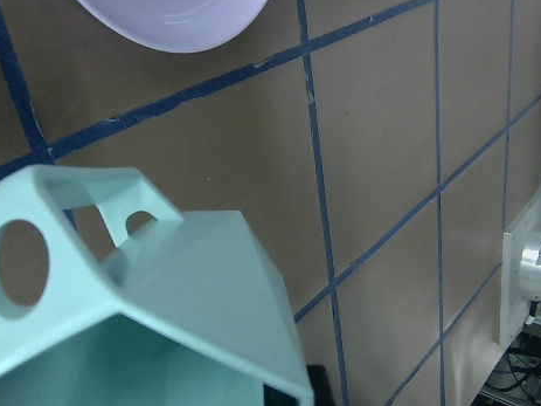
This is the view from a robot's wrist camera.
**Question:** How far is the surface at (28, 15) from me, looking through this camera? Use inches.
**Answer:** Depth: 10.8 in.

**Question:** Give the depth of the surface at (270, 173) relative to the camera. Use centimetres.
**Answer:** About 44.8 cm.

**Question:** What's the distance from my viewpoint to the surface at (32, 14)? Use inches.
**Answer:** Estimated at 10.9 in.

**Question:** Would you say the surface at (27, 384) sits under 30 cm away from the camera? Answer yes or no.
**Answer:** yes

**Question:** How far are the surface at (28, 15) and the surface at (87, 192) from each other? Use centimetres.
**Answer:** About 14.5 cm.

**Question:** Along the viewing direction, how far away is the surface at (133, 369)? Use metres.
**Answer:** The camera is 0.196 m from the surface at (133, 369).

